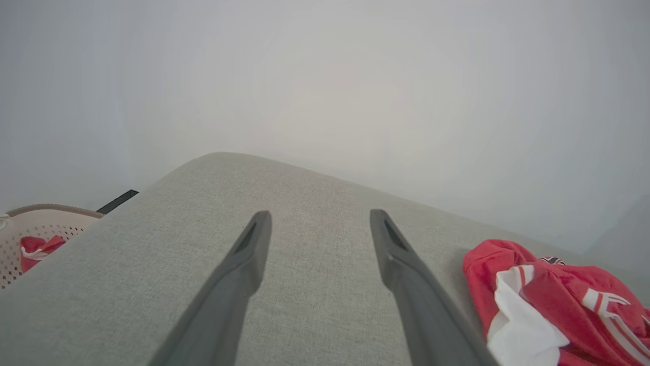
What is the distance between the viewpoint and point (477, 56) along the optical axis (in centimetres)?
47.4

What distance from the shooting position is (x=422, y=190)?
62.7cm

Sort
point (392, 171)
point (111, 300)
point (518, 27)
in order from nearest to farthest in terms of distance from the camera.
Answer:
1. point (111, 300)
2. point (518, 27)
3. point (392, 171)

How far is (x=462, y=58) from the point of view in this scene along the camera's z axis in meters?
0.479

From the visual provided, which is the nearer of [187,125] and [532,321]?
[532,321]

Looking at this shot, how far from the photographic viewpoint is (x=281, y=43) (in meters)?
0.504

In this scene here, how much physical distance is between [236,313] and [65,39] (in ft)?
2.463

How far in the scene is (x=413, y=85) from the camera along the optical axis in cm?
51.3

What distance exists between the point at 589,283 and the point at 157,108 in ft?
2.702

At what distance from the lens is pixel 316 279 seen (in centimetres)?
26.3

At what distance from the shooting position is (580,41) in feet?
1.438

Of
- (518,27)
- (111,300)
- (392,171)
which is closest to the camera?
(111,300)

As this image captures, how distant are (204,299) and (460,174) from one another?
2.109ft

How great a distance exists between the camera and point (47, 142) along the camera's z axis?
0.523 m

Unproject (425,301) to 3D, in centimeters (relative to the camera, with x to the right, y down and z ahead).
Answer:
(2.6, 3.3, 6.4)

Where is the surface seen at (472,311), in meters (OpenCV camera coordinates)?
(0.160, 0.147, 0.265)

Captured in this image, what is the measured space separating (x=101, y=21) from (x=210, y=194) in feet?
1.716

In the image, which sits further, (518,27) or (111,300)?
(518,27)

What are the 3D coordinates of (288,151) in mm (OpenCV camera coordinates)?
(-88, -59, 620)

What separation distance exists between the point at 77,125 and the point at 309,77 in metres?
0.574

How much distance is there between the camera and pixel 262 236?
9.0 centimetres

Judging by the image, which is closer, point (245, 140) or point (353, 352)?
point (353, 352)

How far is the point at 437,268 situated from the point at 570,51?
498 mm
